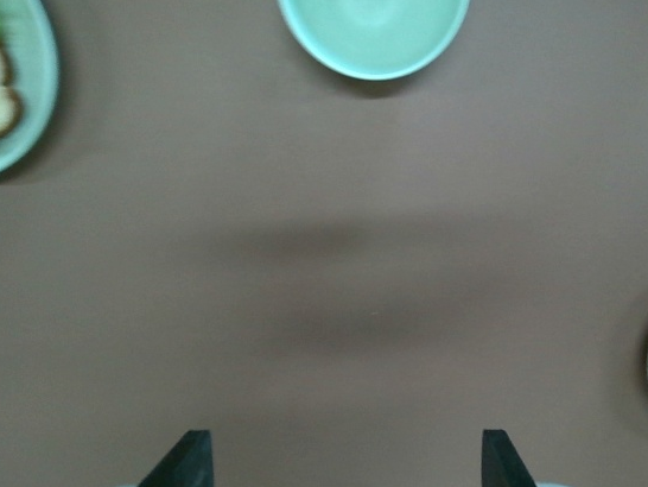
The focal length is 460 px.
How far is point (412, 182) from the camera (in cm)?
40.6
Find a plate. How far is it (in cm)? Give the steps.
Pixel: (369, 26)
Edge pixels: (290, 27), (459, 27)
Apparent span = 459 - 290 = 169 px
Actual span ≈ 12.6 cm
Depth = focal length * actual span / apparent span = 460 * 12.6 / 169 = 34.3 cm
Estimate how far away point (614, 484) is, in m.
0.50
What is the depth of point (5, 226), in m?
0.39
